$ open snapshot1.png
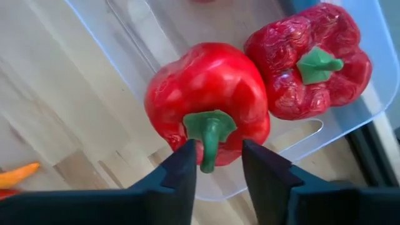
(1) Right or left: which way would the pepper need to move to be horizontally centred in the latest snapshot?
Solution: Left.
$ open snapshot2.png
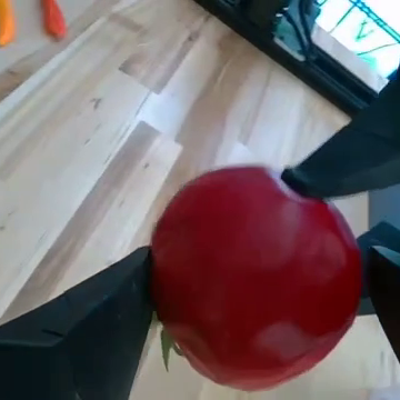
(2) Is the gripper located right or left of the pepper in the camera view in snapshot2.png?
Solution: Right.
